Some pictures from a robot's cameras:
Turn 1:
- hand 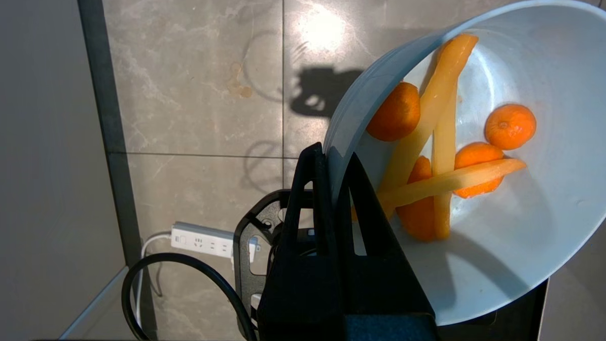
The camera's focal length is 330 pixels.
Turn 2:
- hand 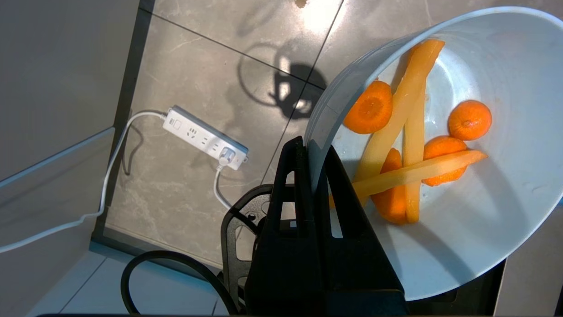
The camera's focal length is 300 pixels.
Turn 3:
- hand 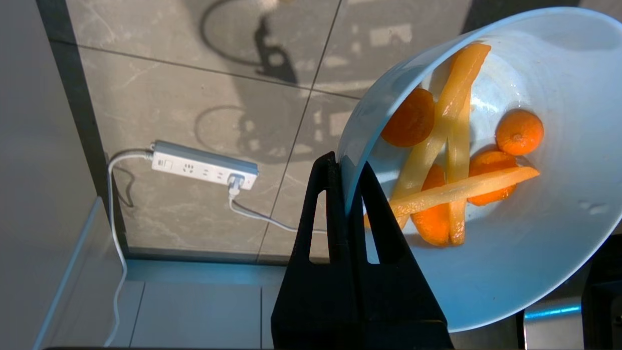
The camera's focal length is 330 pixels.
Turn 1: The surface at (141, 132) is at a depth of 29.6in.
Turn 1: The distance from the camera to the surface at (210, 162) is 30.3in.
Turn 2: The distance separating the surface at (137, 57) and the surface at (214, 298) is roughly 26.7in.
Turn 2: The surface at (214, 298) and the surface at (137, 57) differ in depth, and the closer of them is the surface at (137, 57).
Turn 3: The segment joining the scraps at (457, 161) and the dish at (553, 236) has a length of 2.1in.
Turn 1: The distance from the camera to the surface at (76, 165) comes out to 22.9in.
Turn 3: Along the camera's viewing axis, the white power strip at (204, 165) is 26.5in out.
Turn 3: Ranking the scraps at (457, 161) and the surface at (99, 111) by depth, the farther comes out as the surface at (99, 111).
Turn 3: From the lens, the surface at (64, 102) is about 17.5in away.
